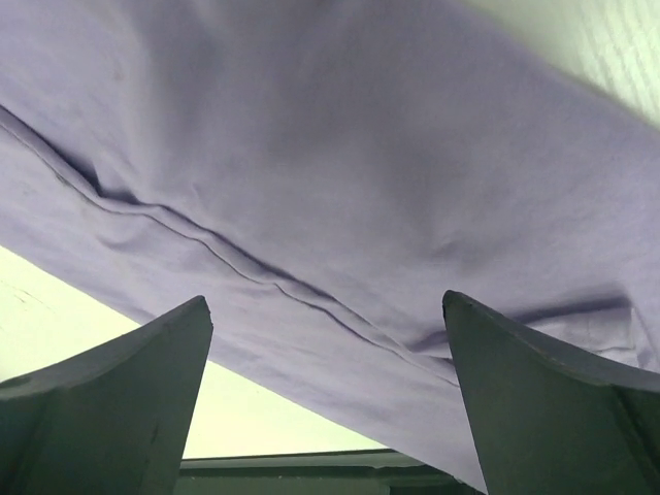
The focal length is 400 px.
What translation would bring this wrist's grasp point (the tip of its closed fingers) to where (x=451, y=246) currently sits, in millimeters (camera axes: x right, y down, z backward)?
(48, -20, -9)

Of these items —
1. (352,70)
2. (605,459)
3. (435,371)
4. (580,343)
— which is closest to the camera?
(605,459)

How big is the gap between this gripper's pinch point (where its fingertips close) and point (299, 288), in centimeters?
5.4

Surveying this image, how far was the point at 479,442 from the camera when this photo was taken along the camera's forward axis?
116mm

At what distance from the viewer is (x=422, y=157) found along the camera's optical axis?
140 mm

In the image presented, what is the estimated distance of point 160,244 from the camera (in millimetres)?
215

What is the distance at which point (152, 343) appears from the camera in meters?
0.098

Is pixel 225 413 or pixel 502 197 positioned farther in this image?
pixel 225 413

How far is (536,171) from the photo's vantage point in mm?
131

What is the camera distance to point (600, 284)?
0.148 meters

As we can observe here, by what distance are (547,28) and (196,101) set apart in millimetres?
122

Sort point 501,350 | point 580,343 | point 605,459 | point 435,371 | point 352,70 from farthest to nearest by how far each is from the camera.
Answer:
point 435,371 → point 580,343 → point 352,70 → point 501,350 → point 605,459

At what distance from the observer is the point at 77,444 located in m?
0.069

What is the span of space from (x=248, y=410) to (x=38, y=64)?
26.4 cm

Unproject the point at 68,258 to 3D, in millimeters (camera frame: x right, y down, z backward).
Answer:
(-172, 4, -253)

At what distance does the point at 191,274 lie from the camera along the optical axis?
0.222 meters

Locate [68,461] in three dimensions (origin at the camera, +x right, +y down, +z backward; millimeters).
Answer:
(-45, 36, -66)

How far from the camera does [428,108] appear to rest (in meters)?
0.129

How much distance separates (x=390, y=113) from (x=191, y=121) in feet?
0.269

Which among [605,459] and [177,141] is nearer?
[605,459]

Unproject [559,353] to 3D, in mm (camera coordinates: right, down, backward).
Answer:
(49, 22, -85)

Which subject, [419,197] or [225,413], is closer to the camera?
[419,197]

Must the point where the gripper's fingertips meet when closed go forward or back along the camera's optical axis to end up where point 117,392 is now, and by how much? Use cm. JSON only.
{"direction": "back", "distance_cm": 6.8}

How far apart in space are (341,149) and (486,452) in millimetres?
109

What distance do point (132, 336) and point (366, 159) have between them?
9.7cm

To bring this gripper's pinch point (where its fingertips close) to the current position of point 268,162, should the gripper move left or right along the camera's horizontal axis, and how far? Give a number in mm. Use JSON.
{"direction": "left", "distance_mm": 25}

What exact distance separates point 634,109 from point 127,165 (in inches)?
7.83
